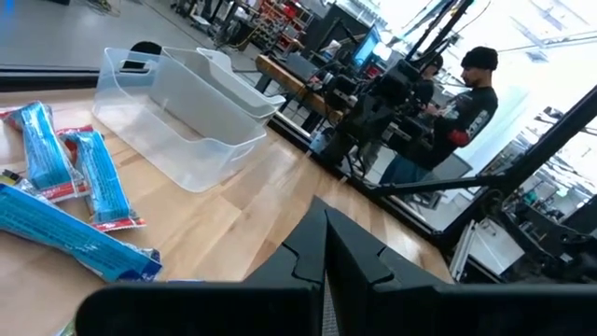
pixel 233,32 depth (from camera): 4.828 m.
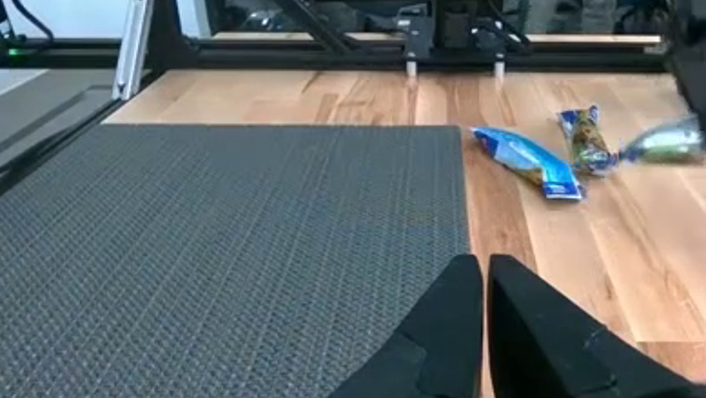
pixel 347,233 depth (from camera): 0.409 m.
